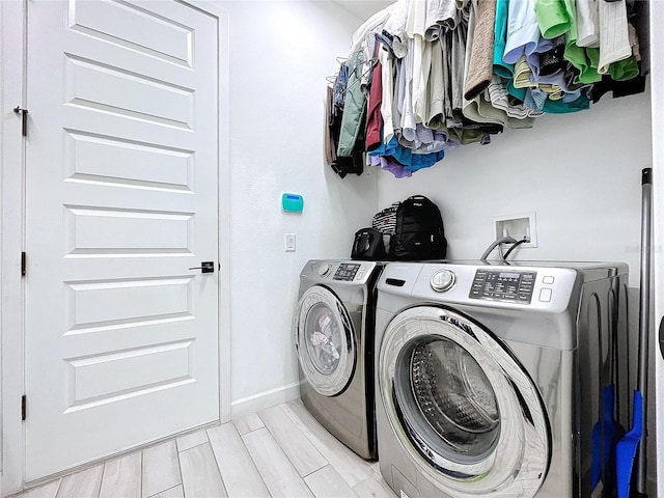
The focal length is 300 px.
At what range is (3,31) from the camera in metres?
1.19

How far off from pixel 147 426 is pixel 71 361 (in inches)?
18.6

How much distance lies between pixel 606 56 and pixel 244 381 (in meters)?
2.07

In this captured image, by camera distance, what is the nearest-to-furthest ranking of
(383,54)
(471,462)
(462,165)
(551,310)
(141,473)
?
(551,310) < (471,462) < (141,473) < (383,54) < (462,165)

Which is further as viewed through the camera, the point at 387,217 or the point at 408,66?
the point at 387,217

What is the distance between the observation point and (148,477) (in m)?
1.25

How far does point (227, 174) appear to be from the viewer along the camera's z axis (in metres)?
1.69

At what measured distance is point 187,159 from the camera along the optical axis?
158 cm

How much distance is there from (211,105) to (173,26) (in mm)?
411

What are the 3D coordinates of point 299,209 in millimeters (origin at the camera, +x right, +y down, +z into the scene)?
(-211, -258, 1929)

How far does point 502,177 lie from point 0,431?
8.31 ft

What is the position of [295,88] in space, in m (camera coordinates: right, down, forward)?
(-0.25, -1.07, 1.99)

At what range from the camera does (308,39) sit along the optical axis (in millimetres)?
2053

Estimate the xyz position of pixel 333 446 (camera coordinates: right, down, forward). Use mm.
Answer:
(8, 958, 1444)

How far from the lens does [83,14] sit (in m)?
1.34

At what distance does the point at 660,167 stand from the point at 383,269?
891mm

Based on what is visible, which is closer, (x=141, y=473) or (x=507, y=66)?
(x=507, y=66)

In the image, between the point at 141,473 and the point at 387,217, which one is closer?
the point at 141,473

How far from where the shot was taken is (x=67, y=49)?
4.27ft

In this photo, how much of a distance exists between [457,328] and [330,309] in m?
0.73

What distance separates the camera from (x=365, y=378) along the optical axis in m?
1.31

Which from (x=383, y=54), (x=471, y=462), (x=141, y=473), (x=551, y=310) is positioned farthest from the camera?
(x=383, y=54)

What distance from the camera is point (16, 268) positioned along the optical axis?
119 centimetres
